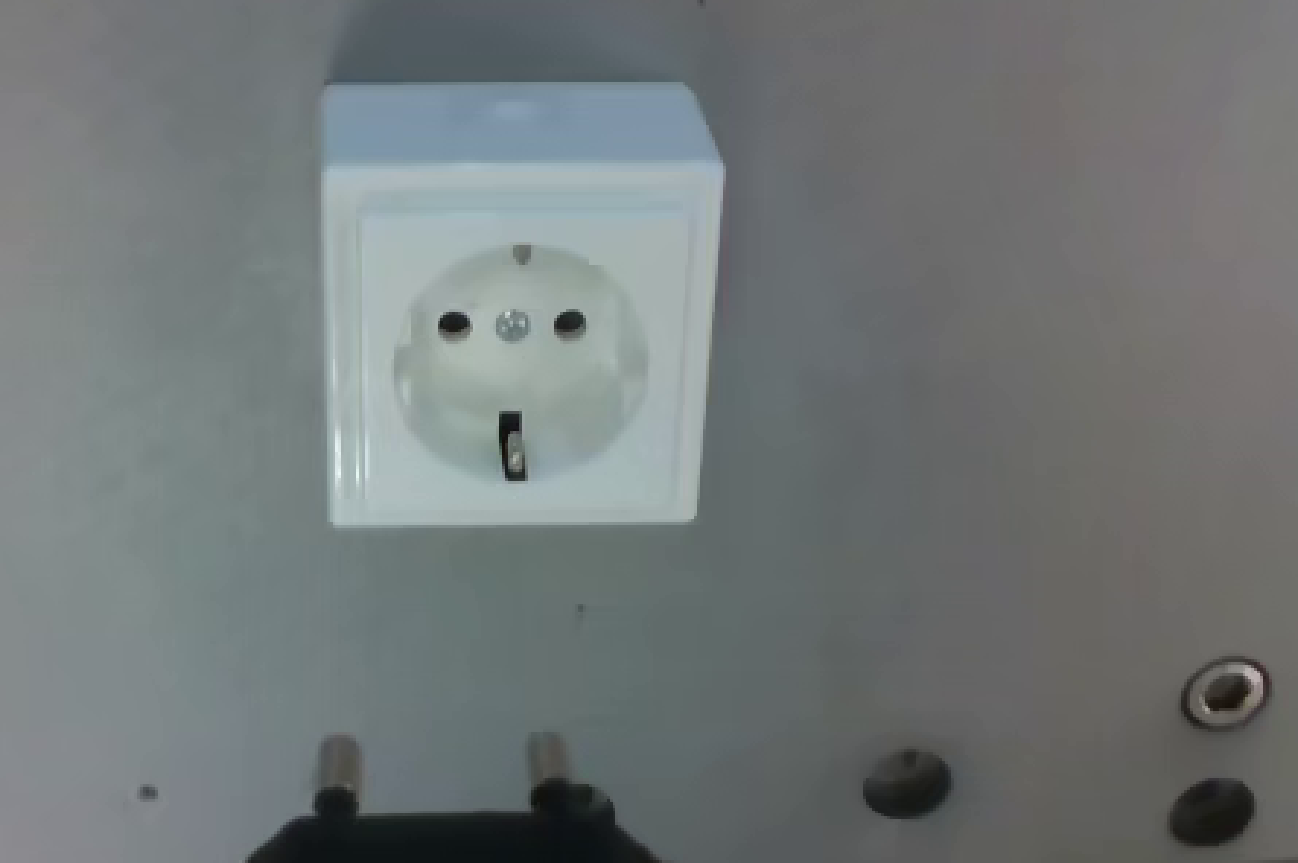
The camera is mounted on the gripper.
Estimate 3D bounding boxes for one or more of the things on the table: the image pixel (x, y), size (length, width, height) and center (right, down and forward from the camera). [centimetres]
white power socket: [520, 278], [6.1, 5.9, 5.1], [-2.3, -2.3, 29.6] cm

